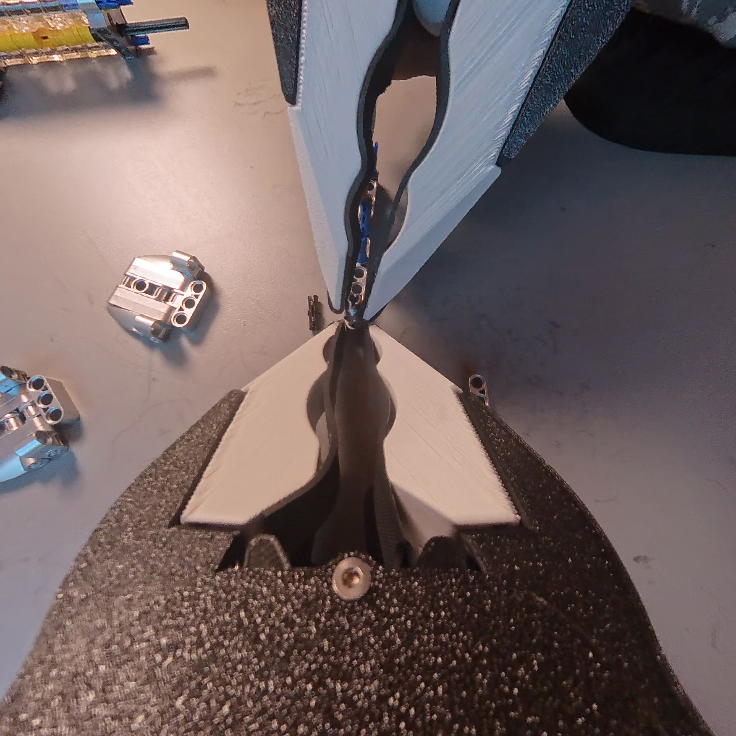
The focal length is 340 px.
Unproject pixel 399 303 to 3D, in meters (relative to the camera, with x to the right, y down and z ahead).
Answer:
(0.014, -0.030, 0.160)

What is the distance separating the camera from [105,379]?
0.144 meters

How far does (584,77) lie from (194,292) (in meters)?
0.230

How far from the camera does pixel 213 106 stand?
0.184 m

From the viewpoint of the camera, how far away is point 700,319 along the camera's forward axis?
16.4 centimetres

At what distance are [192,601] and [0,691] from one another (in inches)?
5.66

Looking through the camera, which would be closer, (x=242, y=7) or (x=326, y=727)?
(x=326, y=727)

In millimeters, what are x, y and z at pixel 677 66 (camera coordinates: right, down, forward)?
(159, -156, 178)

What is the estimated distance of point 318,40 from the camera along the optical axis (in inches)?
3.44

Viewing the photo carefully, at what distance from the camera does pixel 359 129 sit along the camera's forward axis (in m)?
0.096

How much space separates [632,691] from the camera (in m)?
0.044

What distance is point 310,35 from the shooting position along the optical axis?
0.087 meters

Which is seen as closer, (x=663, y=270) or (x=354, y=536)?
(x=354, y=536)

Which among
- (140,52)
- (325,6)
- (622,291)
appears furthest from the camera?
(140,52)

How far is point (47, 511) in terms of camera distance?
0.424 feet

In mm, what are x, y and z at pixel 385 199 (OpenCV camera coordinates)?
(8, -87, 174)

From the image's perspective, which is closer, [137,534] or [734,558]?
[137,534]

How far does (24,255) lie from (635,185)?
31.0 centimetres

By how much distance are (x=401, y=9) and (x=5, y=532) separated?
21.6cm

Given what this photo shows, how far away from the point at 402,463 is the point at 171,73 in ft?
0.826

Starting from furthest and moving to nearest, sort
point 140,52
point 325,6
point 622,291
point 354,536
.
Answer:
point 140,52
point 622,291
point 354,536
point 325,6

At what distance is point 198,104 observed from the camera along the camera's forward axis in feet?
0.604

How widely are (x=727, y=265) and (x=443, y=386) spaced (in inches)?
7.09
